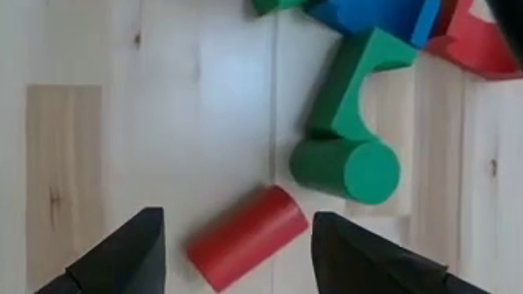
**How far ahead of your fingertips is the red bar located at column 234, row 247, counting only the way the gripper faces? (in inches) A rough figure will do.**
Roughly 5 in ahead of the tips.

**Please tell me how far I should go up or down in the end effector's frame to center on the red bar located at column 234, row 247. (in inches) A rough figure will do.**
Shift 3 in down.

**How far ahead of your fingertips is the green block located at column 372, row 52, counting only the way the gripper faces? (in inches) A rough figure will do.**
Roughly 7 in ahead of the tips.

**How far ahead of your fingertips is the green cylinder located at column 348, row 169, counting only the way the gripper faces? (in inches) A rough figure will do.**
Roughly 4 in ahead of the tips.

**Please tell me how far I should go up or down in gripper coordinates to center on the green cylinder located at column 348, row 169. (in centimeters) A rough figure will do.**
It's 4 cm down.

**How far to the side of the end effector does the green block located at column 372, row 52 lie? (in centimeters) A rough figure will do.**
Maybe 8 cm to the right.

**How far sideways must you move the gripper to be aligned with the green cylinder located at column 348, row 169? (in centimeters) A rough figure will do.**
Maybe 6 cm to the right.

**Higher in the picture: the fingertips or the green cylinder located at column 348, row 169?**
In the picture, the green cylinder located at column 348, row 169 appears higher than the fingertips.

